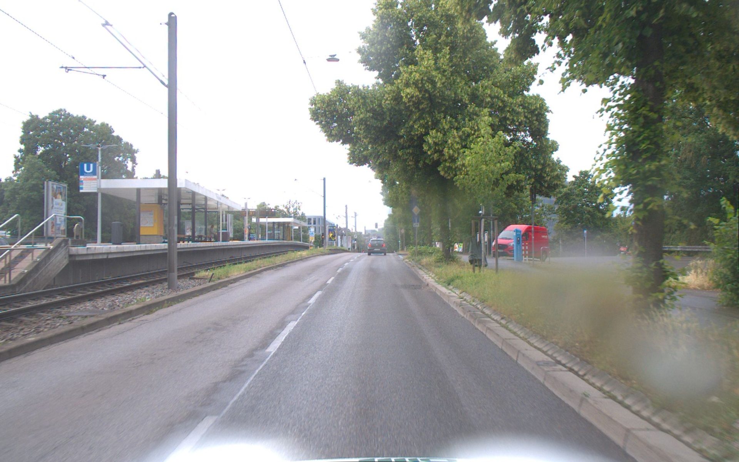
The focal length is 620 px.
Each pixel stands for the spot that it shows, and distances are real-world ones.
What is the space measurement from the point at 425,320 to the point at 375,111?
59.1 ft

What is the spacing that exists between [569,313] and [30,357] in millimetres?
7464

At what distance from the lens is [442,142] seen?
25.9 m

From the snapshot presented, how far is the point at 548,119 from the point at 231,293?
17366 millimetres

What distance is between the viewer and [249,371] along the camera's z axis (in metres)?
6.93

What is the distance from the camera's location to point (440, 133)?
2570 cm

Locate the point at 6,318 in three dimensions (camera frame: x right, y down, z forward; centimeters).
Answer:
(-637, 151, 1072)

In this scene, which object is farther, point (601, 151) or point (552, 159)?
point (552, 159)

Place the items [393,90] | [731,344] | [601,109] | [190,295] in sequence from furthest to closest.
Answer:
[393,90] → [190,295] → [601,109] → [731,344]

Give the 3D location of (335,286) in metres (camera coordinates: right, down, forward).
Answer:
(-1.21, 1.68, 18.48)

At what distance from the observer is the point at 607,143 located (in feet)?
26.9

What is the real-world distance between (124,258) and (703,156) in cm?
3451

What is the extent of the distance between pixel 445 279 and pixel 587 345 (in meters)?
11.4

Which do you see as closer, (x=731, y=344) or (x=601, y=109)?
(x=731, y=344)

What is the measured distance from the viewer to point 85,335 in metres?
9.60

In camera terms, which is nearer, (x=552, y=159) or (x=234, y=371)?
(x=234, y=371)

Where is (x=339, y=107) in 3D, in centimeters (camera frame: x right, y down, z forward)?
(-161, -510, 2771)

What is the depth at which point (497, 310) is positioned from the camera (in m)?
11.3

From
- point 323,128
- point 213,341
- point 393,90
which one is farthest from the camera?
point 323,128

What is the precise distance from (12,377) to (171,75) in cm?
1242

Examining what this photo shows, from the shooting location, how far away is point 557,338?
791cm

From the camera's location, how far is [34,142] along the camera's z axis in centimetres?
7053

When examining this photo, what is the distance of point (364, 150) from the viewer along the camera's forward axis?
108ft
